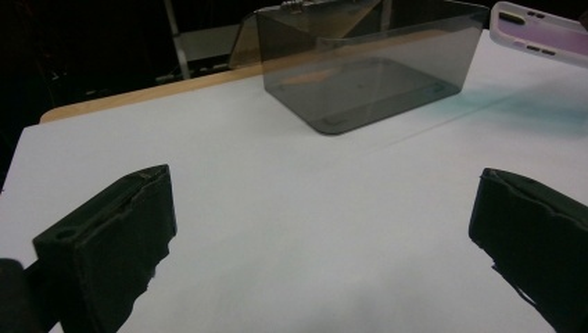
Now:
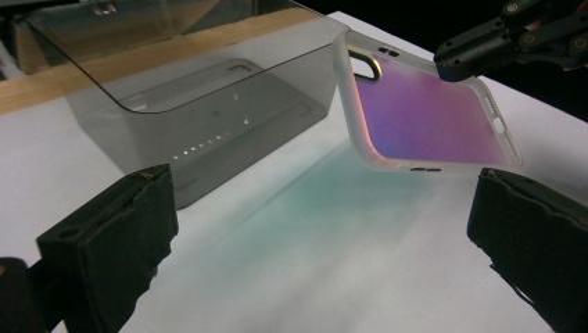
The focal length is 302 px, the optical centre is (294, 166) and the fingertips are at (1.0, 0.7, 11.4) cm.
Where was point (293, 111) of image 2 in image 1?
[427, 88]
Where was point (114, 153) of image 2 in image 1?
[290, 103]
